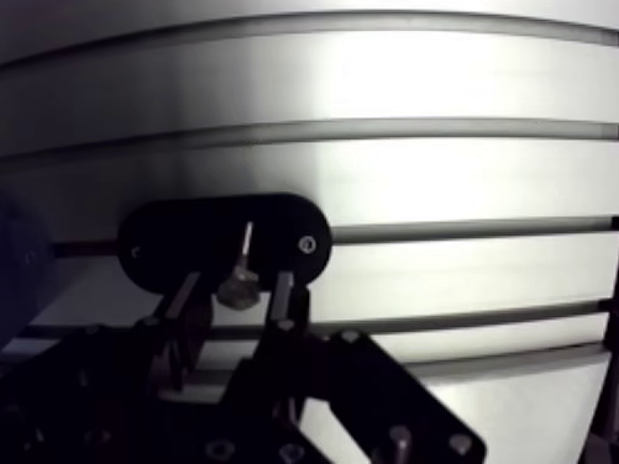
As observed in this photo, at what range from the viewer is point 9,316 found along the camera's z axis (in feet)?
0.689

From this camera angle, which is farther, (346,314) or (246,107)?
(346,314)

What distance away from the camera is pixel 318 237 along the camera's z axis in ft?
0.686

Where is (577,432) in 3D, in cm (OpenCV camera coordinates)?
(16.8, 12.6, 24.3)

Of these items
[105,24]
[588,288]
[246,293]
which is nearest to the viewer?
[246,293]

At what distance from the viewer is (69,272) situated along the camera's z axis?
0.232 m

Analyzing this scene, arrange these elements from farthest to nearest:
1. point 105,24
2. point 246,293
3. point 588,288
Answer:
point 588,288
point 105,24
point 246,293

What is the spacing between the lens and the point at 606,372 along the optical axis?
22.9 centimetres

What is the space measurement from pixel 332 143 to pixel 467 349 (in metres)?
0.132

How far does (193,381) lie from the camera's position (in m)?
0.245

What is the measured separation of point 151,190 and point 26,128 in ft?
0.259

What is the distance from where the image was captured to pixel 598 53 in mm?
193

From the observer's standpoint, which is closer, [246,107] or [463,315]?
[246,107]

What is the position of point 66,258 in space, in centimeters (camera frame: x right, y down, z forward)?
(-13.1, 1.3, 23.0)

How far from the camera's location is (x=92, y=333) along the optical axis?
12.9 cm

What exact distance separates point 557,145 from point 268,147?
0.460 feet

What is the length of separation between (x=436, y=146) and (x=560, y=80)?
0.073m

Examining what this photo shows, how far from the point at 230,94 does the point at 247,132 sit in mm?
20

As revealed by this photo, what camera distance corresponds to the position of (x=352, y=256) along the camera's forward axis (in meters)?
0.226

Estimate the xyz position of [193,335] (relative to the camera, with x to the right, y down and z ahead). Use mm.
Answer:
(-39, 34, 152)

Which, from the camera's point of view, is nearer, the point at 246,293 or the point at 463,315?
the point at 246,293

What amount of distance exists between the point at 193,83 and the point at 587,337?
25.4 cm

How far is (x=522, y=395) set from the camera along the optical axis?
236 mm
